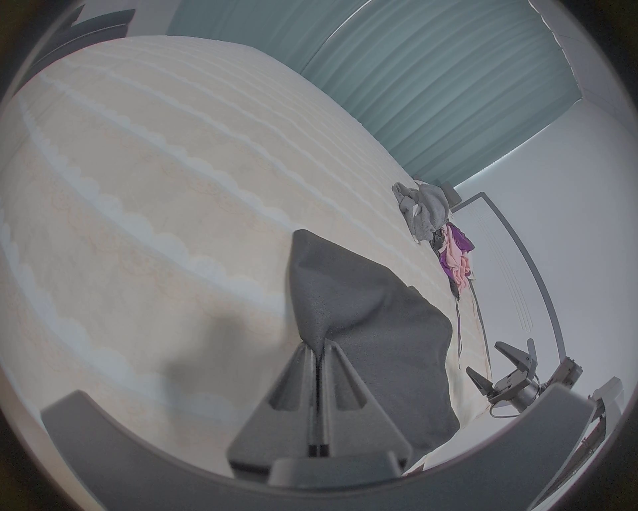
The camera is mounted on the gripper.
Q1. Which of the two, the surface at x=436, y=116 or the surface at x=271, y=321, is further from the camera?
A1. The surface at x=436, y=116.

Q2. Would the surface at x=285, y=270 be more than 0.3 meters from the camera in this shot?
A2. No.

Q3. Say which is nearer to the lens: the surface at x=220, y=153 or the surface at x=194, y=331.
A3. The surface at x=194, y=331.

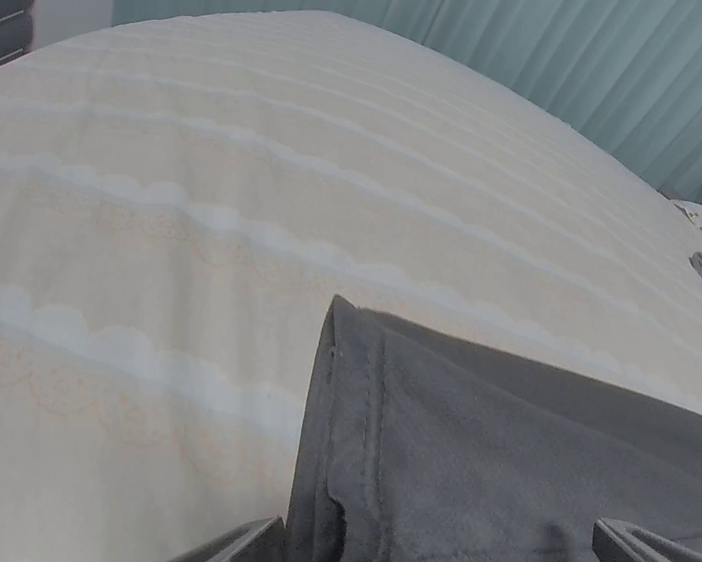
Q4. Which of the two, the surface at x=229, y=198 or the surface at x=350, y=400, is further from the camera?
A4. The surface at x=229, y=198.

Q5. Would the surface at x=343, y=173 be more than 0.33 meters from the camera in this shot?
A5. No.

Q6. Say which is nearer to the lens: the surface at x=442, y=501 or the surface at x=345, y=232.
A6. The surface at x=442, y=501.

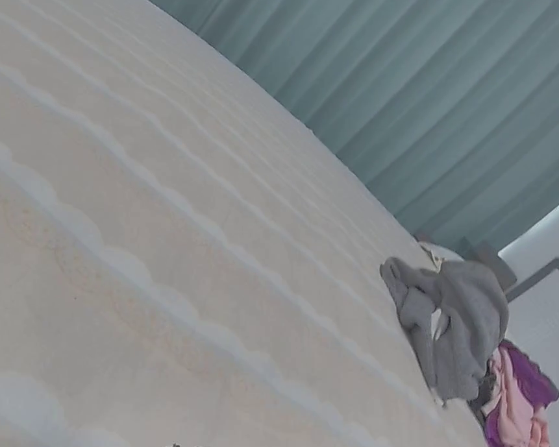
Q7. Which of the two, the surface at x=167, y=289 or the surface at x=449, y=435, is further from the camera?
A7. The surface at x=449, y=435.

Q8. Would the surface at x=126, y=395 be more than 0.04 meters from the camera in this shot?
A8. Yes.

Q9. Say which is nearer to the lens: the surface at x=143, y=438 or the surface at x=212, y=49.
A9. The surface at x=143, y=438.

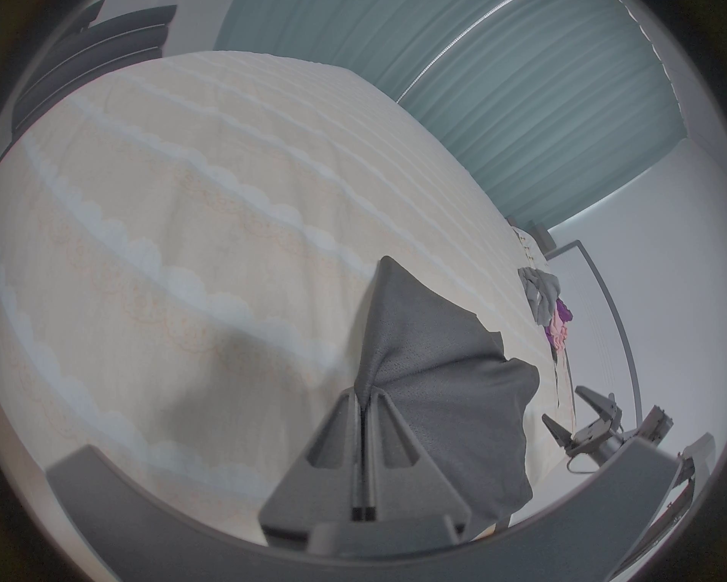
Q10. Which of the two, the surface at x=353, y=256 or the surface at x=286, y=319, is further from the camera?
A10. The surface at x=353, y=256.

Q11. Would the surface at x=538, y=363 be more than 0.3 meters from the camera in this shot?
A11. Yes.

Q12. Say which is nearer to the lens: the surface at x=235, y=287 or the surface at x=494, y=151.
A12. The surface at x=235, y=287.

